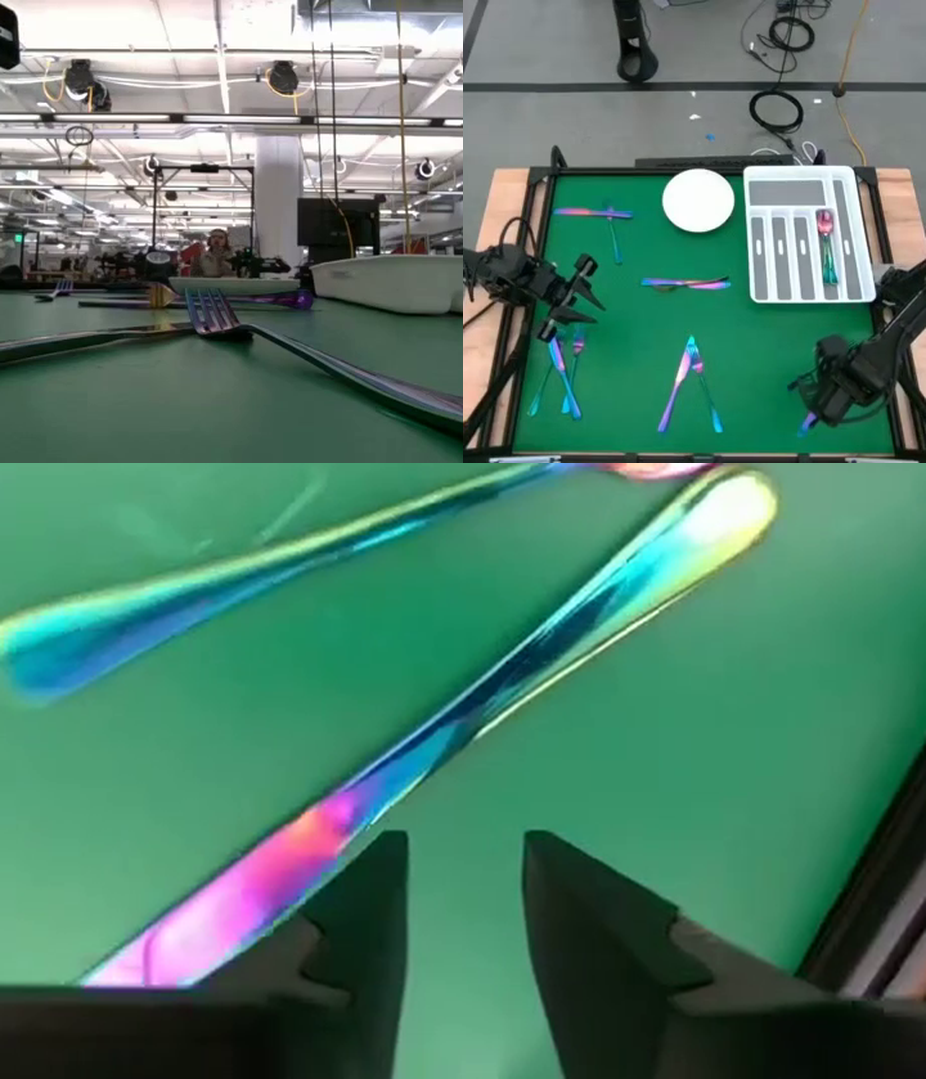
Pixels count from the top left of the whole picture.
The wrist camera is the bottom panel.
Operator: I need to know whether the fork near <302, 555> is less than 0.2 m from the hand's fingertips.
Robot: yes
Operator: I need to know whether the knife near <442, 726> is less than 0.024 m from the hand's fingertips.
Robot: no
